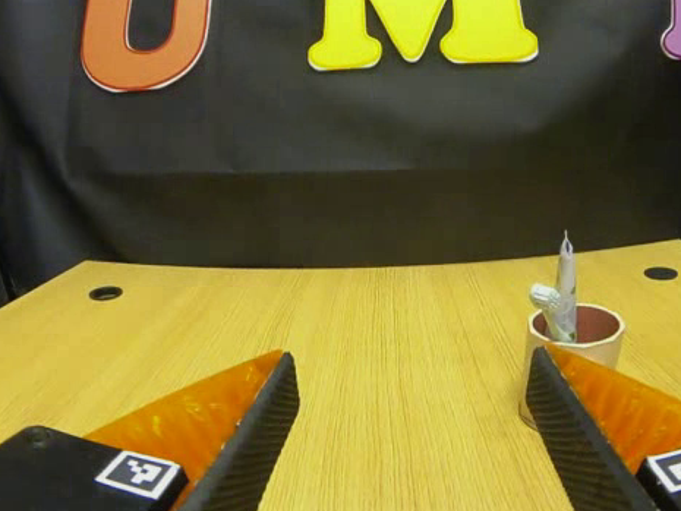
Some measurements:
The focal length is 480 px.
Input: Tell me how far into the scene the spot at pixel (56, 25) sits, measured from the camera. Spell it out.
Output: sixty-four centimetres
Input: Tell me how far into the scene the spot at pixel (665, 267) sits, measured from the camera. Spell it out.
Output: sixty-two centimetres
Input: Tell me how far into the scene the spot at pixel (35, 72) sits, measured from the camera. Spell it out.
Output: sixty-seven centimetres
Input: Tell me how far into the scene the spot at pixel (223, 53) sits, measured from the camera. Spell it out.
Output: sixty-five centimetres
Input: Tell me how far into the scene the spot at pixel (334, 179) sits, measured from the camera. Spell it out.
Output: seventy-one centimetres
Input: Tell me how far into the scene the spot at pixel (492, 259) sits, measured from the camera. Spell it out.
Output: seventy-four centimetres
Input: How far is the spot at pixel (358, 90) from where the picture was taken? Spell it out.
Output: sixty-five centimetres
